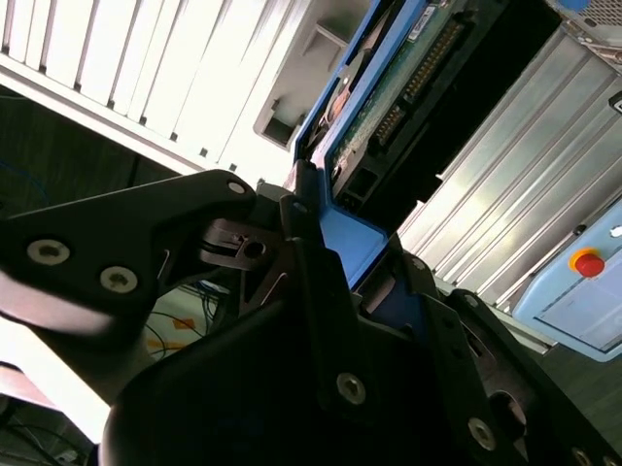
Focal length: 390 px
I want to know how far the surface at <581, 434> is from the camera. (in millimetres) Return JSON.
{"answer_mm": 90}

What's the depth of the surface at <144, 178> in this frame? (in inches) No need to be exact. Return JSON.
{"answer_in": 54}

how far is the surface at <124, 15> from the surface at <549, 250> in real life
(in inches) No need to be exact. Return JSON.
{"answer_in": 24}

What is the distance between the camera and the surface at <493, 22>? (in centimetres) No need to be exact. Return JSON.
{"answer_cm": 10}

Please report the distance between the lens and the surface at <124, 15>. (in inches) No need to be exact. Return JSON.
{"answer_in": 16}

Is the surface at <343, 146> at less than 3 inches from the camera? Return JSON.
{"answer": false}

